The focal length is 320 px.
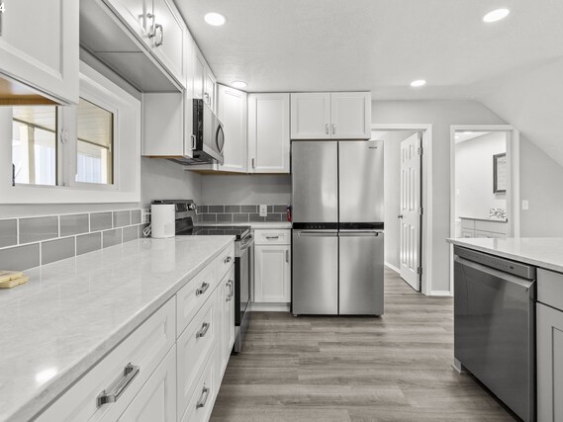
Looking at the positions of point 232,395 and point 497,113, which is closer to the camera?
point 232,395

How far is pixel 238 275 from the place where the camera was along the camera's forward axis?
92.3 inches

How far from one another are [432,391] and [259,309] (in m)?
1.80

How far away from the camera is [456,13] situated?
206cm

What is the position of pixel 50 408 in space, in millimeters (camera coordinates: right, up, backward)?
(-336, -289, -464)

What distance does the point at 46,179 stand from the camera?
133 cm

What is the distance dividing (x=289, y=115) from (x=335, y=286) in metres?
1.84

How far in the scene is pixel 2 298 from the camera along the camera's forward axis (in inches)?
31.8

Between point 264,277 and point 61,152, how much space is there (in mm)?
2220

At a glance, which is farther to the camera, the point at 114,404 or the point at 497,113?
the point at 497,113

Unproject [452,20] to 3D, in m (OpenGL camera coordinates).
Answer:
(1.13, 1.26, -2.14)

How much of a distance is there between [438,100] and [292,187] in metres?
2.11

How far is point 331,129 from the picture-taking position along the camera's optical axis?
3.40 meters

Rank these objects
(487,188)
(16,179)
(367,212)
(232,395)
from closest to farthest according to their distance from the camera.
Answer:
(16,179), (232,395), (367,212), (487,188)

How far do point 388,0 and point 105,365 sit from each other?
88.5 inches

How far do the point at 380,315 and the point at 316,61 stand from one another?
2451 millimetres

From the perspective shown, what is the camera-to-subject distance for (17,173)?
45.7 inches

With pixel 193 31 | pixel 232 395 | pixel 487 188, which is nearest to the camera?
pixel 232 395

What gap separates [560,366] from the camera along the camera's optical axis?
1.35m

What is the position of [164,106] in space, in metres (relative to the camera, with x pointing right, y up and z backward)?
(-0.76, 0.68, -2.08)

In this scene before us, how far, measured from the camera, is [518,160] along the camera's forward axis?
3.75 metres

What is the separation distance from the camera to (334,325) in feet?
9.74

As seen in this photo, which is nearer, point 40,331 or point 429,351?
point 40,331
